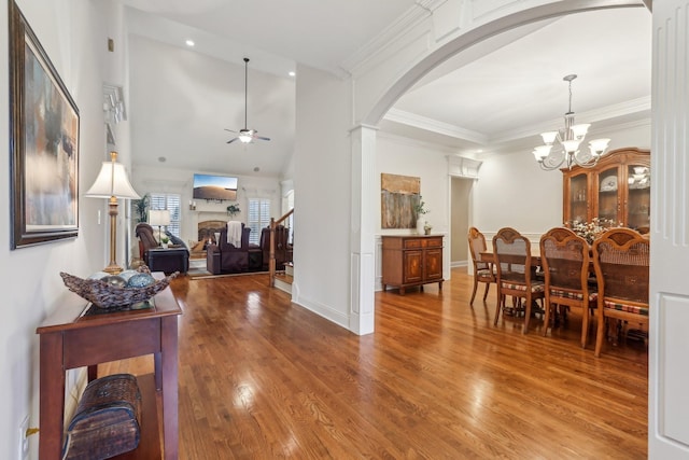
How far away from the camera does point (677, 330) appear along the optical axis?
4.18 ft

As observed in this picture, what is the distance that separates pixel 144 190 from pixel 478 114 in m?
9.74

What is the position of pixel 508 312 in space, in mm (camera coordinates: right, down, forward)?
(2114, 1067, 3980)

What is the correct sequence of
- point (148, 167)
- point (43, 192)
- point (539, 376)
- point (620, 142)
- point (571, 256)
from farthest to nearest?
point (148, 167)
point (620, 142)
point (571, 256)
point (539, 376)
point (43, 192)

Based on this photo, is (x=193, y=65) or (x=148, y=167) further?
(x=148, y=167)

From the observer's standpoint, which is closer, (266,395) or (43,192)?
(43,192)

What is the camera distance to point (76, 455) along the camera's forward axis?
4.29 feet

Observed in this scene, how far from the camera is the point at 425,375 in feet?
7.77

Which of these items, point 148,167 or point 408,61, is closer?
point 408,61

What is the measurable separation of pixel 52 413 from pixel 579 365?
10.9 feet

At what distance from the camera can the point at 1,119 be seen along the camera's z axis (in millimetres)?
947

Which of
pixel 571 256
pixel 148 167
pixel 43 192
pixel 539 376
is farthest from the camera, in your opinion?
pixel 148 167

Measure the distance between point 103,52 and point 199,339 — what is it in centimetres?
288

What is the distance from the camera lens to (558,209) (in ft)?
18.8

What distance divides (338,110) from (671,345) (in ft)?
11.0

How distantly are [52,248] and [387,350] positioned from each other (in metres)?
2.45

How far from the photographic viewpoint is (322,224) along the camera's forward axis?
3969 millimetres

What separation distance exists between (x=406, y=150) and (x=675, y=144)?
4.78 metres

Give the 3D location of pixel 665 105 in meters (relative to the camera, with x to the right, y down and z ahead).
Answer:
(1.38, -0.54, 1.33)

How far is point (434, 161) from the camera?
20.8 feet

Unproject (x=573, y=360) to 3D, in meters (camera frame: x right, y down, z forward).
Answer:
(1.94, 1.10, 2.62)

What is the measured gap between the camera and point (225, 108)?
860 cm

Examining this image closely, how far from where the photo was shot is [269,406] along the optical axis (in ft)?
6.45
